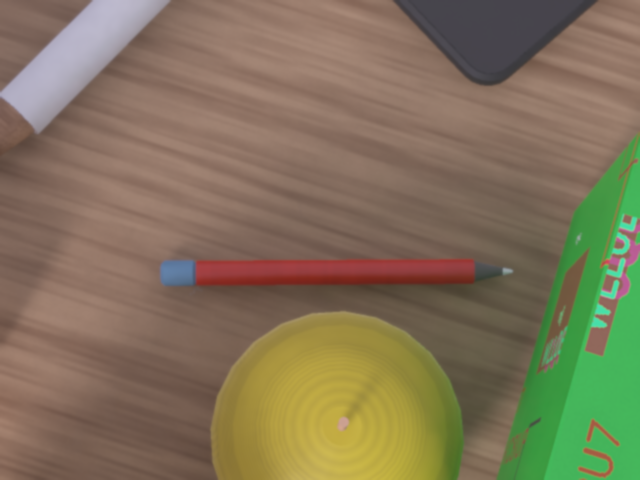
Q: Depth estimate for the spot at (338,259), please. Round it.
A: 47 centimeters or so.
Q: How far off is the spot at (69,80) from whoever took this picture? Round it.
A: Maybe 47 centimeters.
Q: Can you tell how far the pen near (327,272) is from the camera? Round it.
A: I'd say 47 centimeters.
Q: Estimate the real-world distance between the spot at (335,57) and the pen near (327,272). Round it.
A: Around 7 centimeters.
